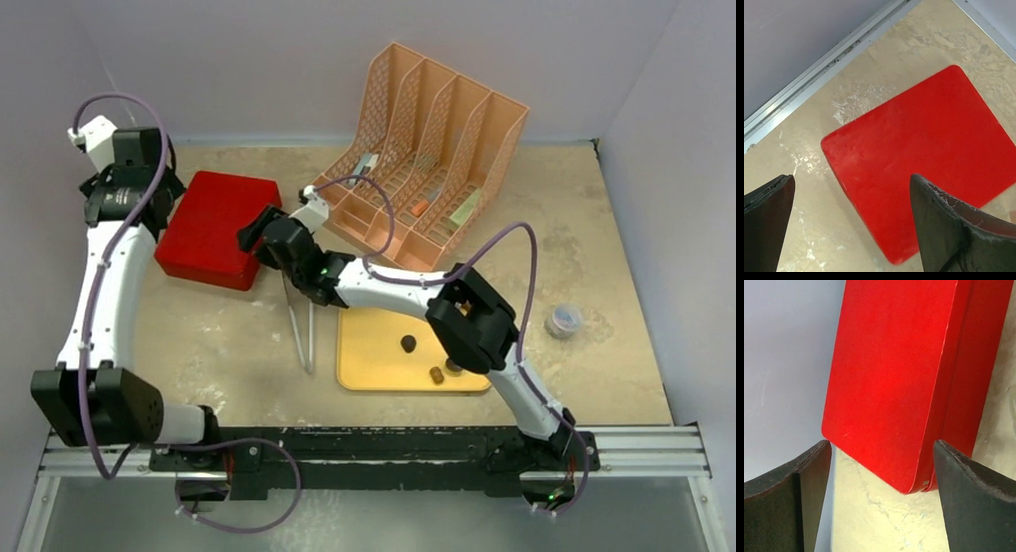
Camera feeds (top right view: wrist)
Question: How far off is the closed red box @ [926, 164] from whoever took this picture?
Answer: approx. 35.4 centimetres

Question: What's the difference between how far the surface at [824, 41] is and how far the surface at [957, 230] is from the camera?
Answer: approx. 34.8 centimetres

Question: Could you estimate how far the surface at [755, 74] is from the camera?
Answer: approx. 35.2 centimetres

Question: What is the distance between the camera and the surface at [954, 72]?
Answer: approx. 38.4 centimetres

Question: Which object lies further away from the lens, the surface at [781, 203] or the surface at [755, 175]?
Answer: the surface at [755, 175]

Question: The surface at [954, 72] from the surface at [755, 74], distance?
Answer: approx. 30.2 centimetres

